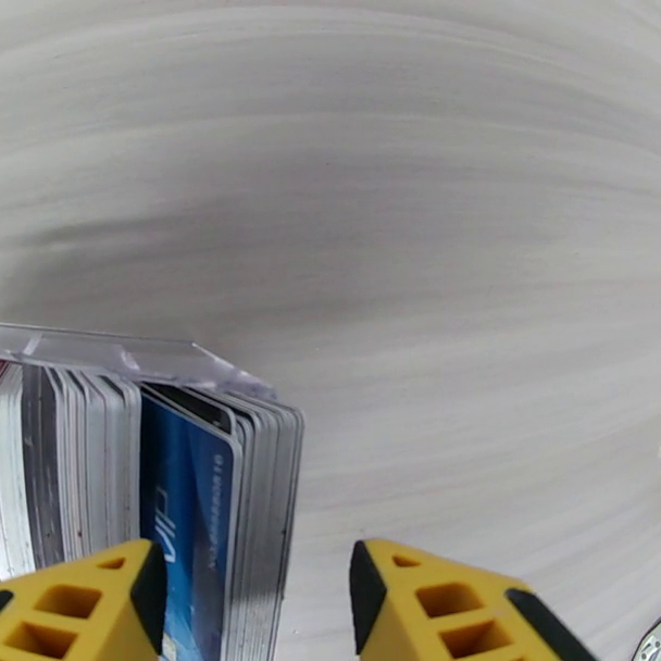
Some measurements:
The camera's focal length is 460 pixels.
Q1. Tell me the up/down offset of the blue credit card relative to the end effector's line of sight in the wrist image.
1) up: 0.022 metres
2) down: 0.022 metres
A1. 1

Q2. How far do I need to slide sideways to line up with the blue credit card?
A2. left: 0.018 metres

Q3. how much further forward from the gripper tips to the blue credit card
A3. 0.010 metres

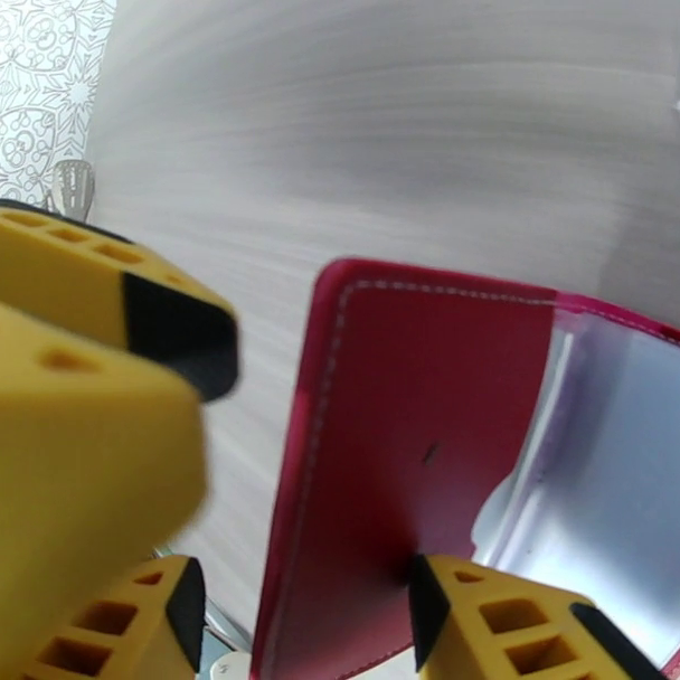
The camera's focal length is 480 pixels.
Q4. Tell me the up/down offset of the red wallet relative to the end effector's line of sight in the wrist image.
A4. up: 0.013 metres

Q5. How far do I need to slide sideways to line up with the red wallet?
1) right: 0.061 metres
2) left: 0.061 metres
A5. 1

Q6. how much further forward from the gripper tips to the red wallet
1) 0.029 metres
2) 0.014 metres
A6. 1

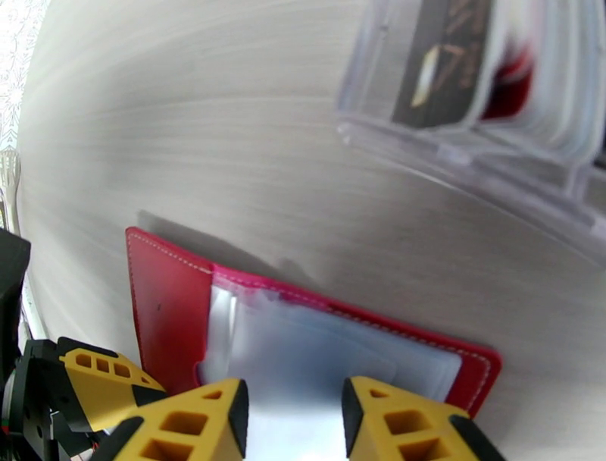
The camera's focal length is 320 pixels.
Q7. Tell me the up/down offset of the red card holder seen at <171, 279> relative to the end effector's line of sight in the wrist image.
A7. up: 0.013 metres

Q8. How far do I need to slide sideways to line up with the black credit card marked VIP?
1) left: 0.034 metres
2) right: 0.034 metres
A8. 2

Q9. how much further forward from the gripper tips to the black credit card marked VIP
1) 0.038 metres
2) 0.059 metres
3) 0.025 metres
A9. 3

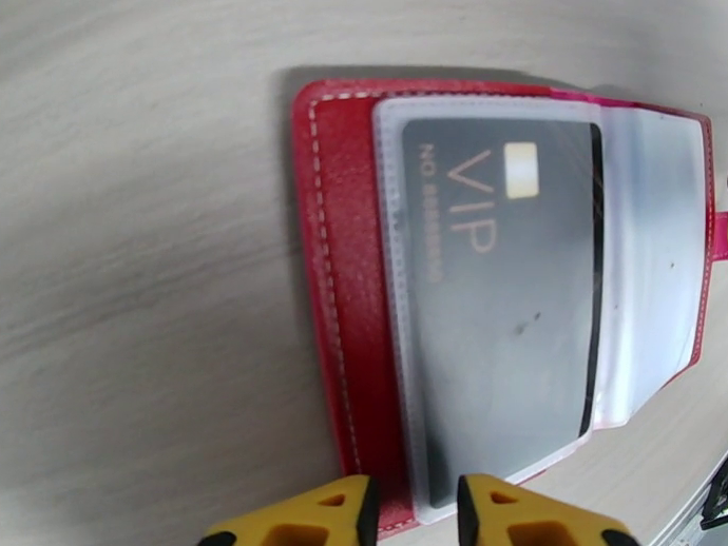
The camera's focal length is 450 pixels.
Q10. Tell me the up/down offset of the red card holder seen at <331, 111> relative to the end effector's line of sight in the wrist image.
1) up: 0.079 metres
2) down: 0.079 metres
A10. 1

Q11. How far do I need to slide sideways to line up with the red card holder seen at <331, 111>?
A11. left: 0.014 metres

Q12. how much further forward from the gripper tips to the red card holder seen at <331, 111>
A12. 0.019 metres

